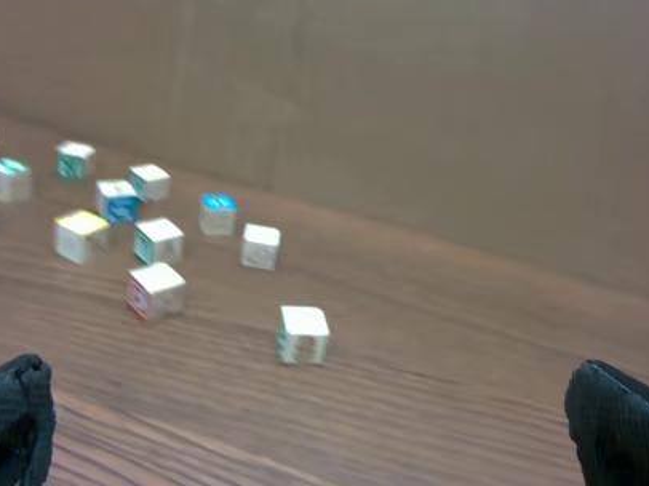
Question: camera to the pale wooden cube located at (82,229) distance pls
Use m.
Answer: 0.429 m

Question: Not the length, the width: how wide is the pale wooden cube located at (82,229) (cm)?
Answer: 4.3 cm

